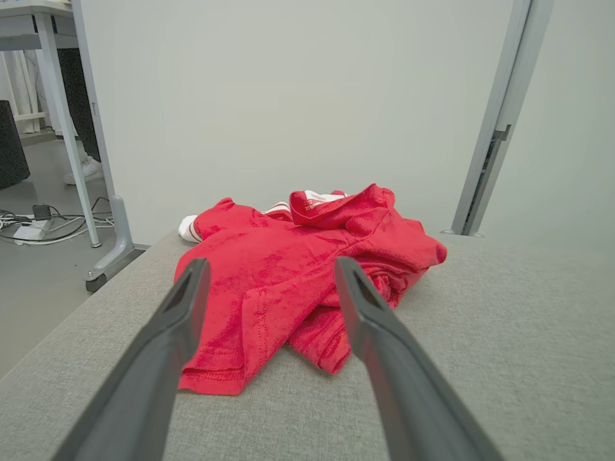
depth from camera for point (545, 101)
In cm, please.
71.2 cm
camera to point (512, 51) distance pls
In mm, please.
686 mm
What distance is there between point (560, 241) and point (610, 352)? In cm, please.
68.0 cm
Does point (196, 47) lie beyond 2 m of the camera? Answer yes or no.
No
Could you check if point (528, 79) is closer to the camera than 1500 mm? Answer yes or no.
Yes
